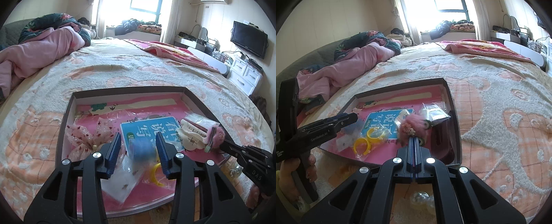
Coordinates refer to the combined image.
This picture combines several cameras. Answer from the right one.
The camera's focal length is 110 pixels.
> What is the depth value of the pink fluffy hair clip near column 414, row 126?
124 millimeters
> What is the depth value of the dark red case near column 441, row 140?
136 millimeters
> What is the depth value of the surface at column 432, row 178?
65 millimeters
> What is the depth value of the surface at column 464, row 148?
145 millimeters
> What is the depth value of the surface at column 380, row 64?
713 millimeters
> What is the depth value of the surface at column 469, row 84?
278 millimeters
